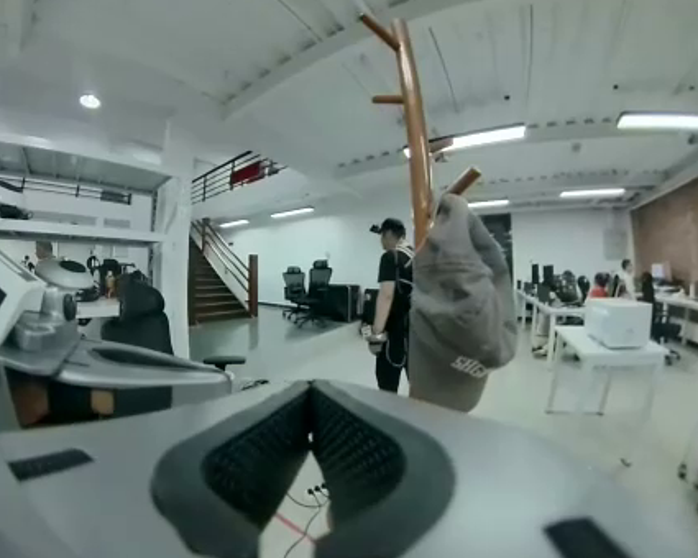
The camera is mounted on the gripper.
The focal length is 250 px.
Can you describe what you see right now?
Past your gripper's dark-edged fingers is a bright open office with a wooden coat rack holding a grey garment, a person in black wearing a cap, a staircase, office chairs, and people at white desks.

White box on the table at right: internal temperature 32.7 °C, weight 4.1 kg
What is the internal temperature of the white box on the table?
The internal temperature of the white box is 32.7 °C.

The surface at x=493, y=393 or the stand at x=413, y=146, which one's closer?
The stand at x=413, y=146, by the look of it.

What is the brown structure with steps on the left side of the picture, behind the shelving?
A staircase

